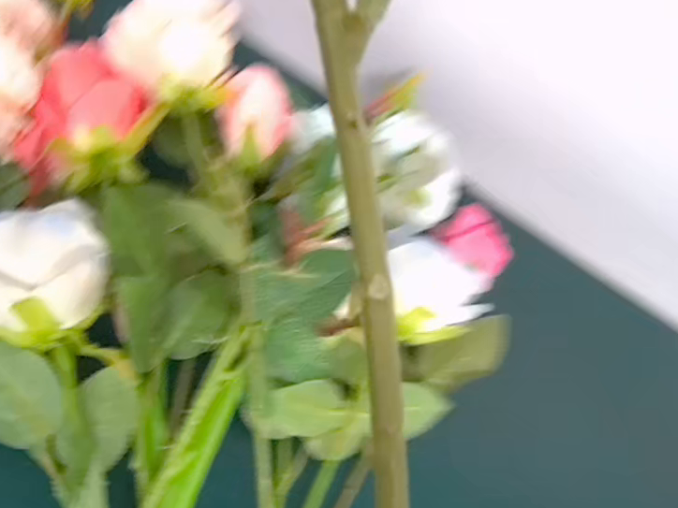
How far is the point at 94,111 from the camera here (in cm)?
34.5

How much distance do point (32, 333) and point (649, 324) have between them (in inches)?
19.42

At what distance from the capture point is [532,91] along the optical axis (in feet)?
1.512

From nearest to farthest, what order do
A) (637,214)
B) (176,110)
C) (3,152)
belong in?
(3,152), (176,110), (637,214)

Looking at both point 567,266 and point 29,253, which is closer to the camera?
point 29,253

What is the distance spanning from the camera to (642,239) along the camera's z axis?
0.522 metres

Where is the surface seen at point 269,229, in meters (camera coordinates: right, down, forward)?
(-0.038, -0.012, 0.363)

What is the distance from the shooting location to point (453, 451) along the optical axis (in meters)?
0.408

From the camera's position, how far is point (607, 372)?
50.2cm

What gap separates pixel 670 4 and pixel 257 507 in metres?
0.374

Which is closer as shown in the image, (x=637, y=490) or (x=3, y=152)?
(x=3, y=152)

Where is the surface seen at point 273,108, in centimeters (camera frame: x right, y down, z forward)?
(-3.9, -8.4, 40.2)

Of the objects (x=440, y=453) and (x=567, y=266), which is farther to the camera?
(x=567, y=266)

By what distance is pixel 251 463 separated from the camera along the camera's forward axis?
351 millimetres

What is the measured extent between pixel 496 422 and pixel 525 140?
0.679 feet

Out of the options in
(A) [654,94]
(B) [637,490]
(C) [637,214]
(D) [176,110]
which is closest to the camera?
(D) [176,110]

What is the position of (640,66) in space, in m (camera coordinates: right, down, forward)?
(0.204, -0.117, 0.419)

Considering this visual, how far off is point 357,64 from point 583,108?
424 millimetres

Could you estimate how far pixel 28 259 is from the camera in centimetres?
29.0

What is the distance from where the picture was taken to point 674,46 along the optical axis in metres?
0.402

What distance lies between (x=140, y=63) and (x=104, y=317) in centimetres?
13.1

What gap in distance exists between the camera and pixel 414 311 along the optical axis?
1.247ft

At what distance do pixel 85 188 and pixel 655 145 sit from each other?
387 millimetres
